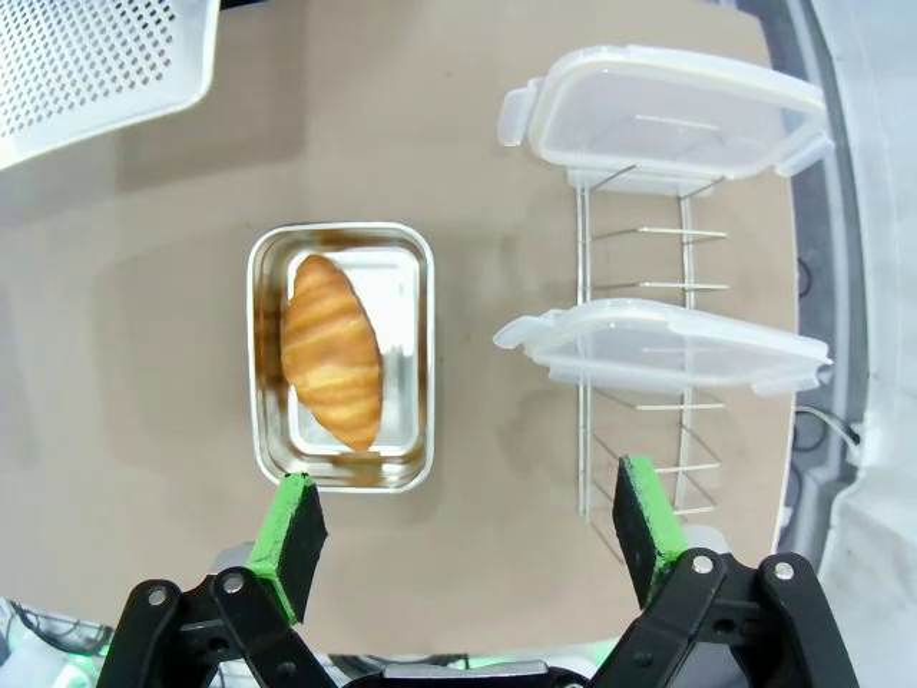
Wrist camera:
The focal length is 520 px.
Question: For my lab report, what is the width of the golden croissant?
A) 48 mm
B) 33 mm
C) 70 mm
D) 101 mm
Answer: C

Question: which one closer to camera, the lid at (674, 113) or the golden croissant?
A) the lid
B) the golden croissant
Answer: A

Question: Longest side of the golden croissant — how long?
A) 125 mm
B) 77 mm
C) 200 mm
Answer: A

